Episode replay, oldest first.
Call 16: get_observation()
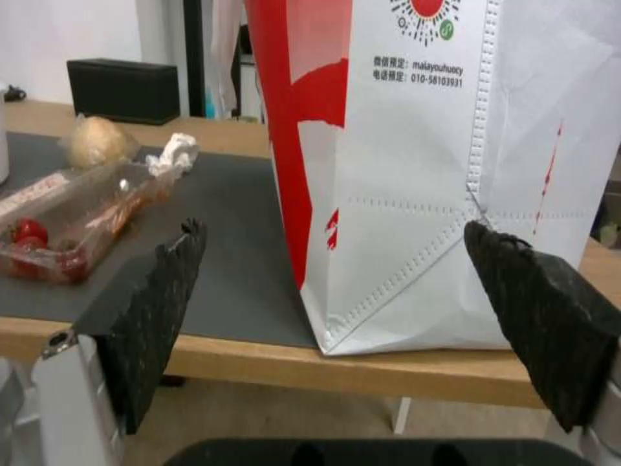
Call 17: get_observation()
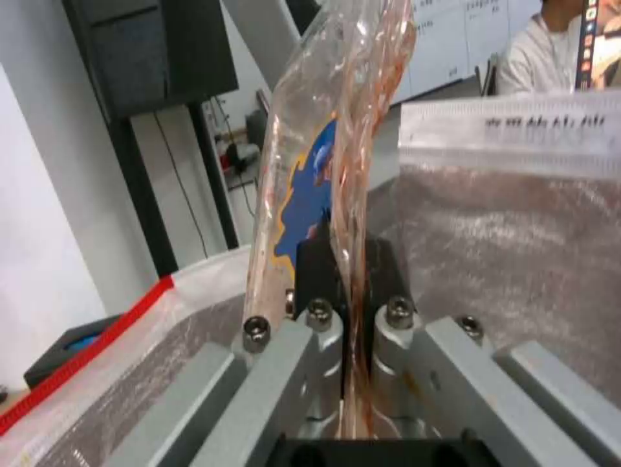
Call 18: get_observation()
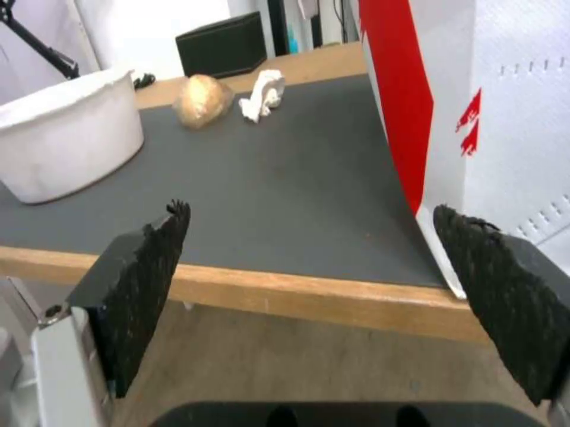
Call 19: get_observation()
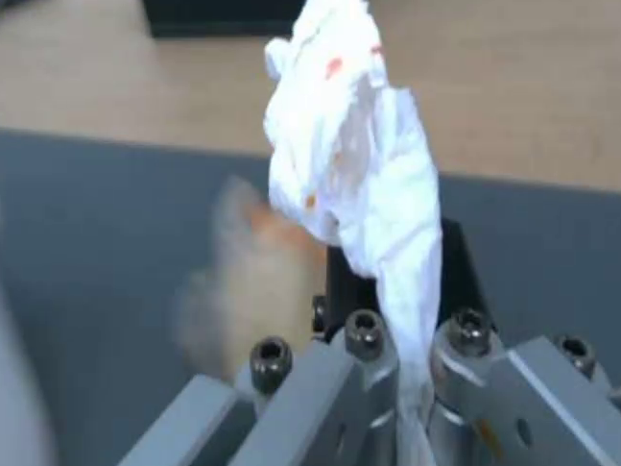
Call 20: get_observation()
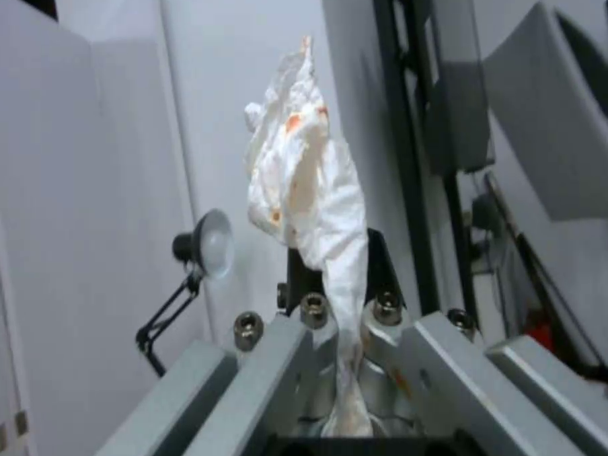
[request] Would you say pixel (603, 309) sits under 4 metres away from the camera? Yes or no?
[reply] Yes.
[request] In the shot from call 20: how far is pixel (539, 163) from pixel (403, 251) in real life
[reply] 1.108 metres.
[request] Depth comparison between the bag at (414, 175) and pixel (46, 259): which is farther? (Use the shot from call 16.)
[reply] Pixel (46, 259).
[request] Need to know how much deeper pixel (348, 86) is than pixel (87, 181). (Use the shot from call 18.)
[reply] 0.088 metres.
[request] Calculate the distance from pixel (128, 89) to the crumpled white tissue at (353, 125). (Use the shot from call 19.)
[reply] 0.347 metres.
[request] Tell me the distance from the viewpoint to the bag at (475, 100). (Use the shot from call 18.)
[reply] 0.137 metres.
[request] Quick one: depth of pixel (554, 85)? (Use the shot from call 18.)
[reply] 0.126 metres.
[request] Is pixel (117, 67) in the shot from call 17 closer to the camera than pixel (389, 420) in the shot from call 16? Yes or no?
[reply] Yes.
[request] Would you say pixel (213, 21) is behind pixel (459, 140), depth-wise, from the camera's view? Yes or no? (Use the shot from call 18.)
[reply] Yes.
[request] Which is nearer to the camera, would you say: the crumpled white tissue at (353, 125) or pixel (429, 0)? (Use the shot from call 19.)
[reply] The crumpled white tissue at (353, 125).
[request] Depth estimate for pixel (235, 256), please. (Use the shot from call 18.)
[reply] 0.255 metres.
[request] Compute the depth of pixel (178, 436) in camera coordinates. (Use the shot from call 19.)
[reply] 0.073 metres.
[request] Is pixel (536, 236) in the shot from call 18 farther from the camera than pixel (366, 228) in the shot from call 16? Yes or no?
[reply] No.
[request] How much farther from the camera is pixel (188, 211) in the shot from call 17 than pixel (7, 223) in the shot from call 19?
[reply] 0.915 metres.
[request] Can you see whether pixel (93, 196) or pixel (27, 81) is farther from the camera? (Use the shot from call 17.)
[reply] Pixel (93, 196).
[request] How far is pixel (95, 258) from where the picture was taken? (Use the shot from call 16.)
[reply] 0.307 metres.
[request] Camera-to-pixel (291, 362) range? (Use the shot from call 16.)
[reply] 0.247 metres.
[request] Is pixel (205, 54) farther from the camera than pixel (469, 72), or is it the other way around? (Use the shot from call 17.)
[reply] Pixel (469, 72).
